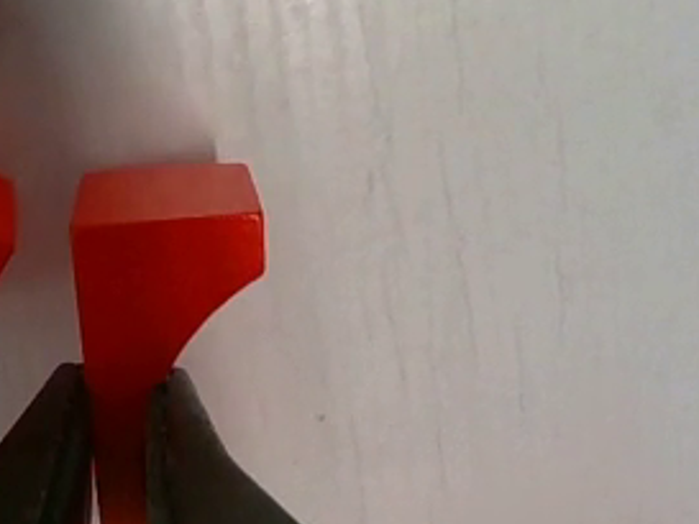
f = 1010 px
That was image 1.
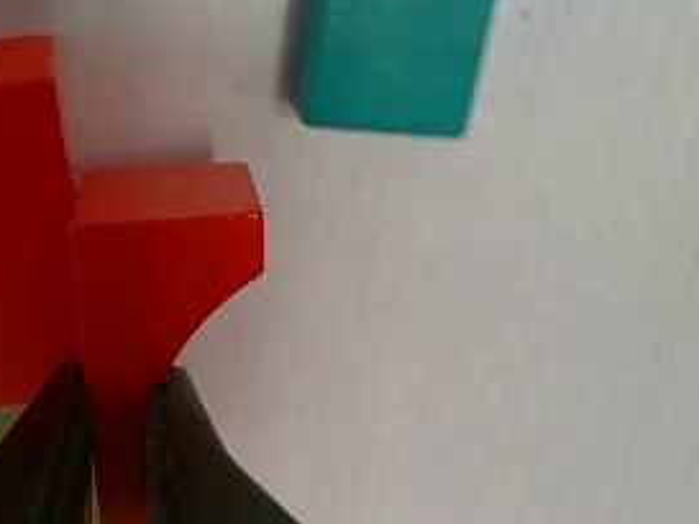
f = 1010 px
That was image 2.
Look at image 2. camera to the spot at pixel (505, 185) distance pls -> 6.9 in.
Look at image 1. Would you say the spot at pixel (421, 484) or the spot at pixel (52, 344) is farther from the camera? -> The spot at pixel (421, 484).
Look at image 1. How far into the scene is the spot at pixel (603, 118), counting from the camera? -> 6.9 in.
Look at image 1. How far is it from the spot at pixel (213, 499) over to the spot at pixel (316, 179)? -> 3.2 in.
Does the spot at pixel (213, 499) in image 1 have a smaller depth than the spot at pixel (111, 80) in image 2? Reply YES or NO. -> YES.
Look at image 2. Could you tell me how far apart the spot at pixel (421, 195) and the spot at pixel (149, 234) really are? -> 2.4 in.
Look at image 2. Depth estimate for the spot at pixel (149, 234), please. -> 4.9 in.
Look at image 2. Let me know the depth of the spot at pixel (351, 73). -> 5.8 in.
